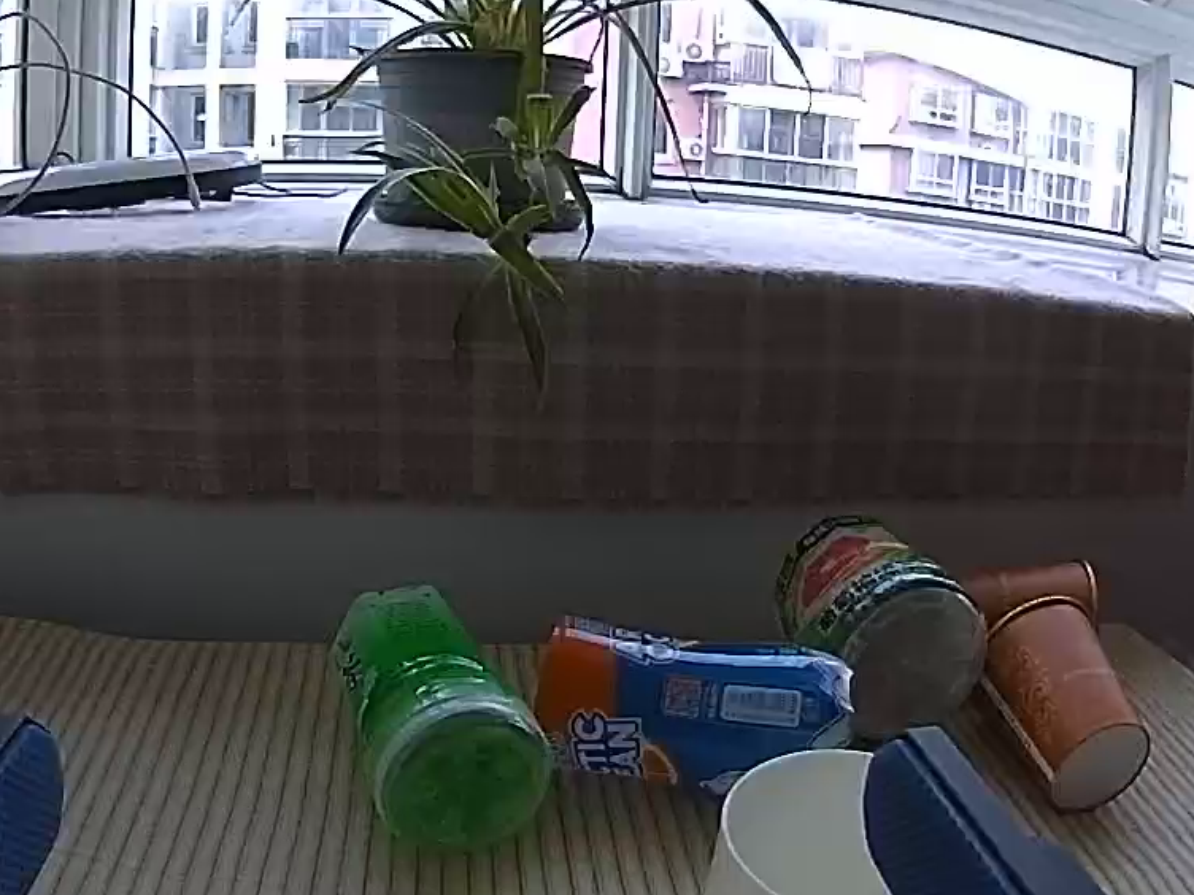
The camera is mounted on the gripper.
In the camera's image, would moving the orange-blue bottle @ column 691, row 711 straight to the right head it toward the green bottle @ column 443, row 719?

no

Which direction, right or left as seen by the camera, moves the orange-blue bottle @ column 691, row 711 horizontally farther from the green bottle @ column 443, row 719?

right

